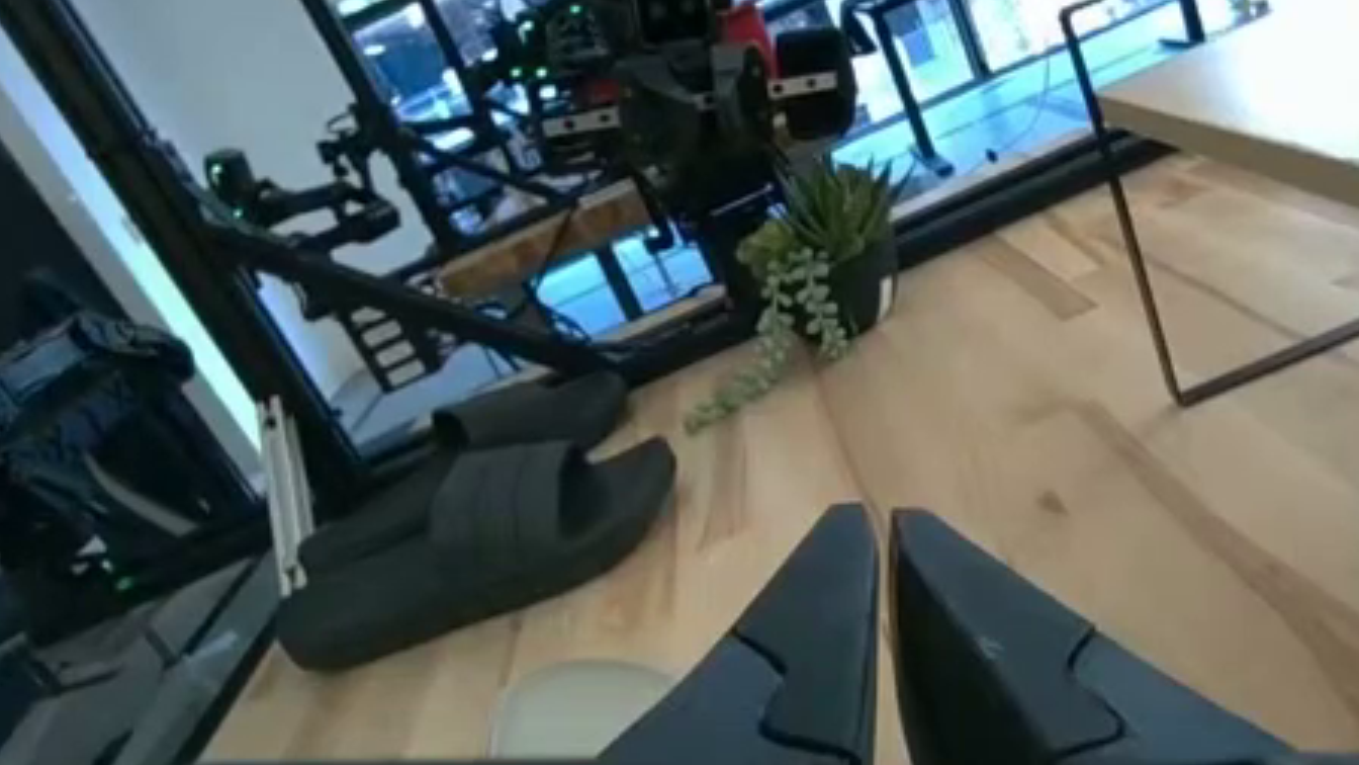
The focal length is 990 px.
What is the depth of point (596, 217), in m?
1.74
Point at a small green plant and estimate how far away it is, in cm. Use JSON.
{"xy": [835, 217], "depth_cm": 64.1}
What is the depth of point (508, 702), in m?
0.44
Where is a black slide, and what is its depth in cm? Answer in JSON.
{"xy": [541, 514], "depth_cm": 51.3}
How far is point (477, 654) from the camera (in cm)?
49.2
